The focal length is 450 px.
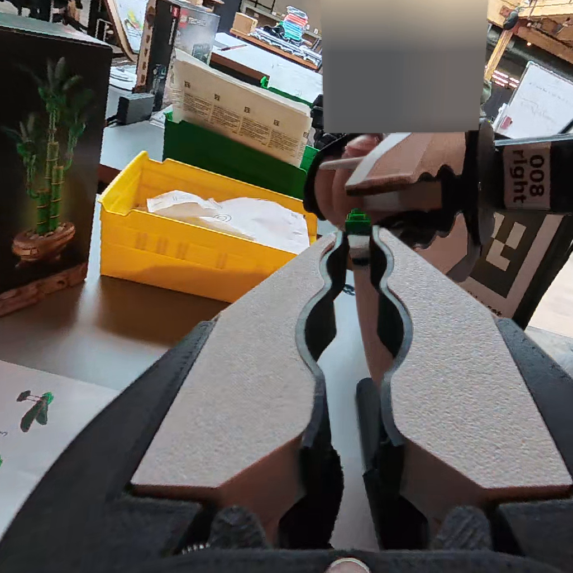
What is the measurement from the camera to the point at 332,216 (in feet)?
0.83

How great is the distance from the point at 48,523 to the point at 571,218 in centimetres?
65.2

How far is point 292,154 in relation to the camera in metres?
0.84

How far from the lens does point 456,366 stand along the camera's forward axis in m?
0.08

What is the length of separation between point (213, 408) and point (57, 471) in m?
0.02

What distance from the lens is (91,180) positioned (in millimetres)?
512

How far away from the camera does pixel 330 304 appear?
10.4 centimetres

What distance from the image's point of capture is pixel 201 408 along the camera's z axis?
0.08 meters

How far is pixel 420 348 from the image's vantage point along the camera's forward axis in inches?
3.35

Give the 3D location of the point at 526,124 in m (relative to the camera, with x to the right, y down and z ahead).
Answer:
(1.981, -1.336, 3.367)

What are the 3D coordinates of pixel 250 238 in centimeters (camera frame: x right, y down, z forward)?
(-4.2, -6.6, 62.0)

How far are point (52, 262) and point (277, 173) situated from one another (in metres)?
0.46

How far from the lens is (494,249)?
0.65 metres

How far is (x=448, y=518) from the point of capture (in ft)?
0.19

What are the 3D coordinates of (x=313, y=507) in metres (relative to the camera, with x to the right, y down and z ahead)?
(0.026, 0.185, 0.386)
